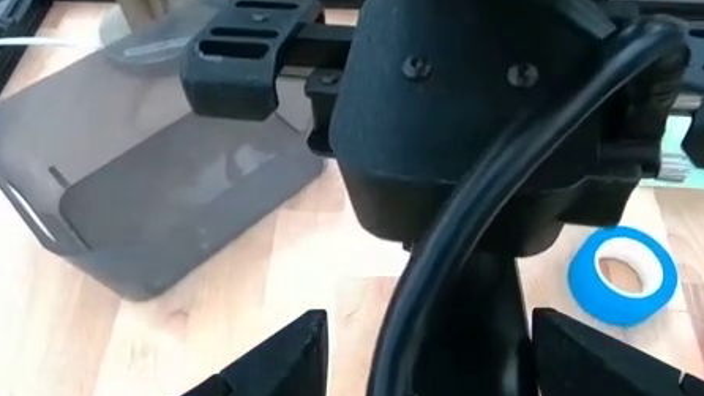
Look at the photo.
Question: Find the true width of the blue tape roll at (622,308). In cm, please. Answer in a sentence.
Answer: The width across the blue tape roll at (622,308) works out to 6.5 centimeters.

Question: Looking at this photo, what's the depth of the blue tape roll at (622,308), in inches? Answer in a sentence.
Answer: From the viewpoint of this photo, the blue tape roll at (622,308) is 12.4 inches away.

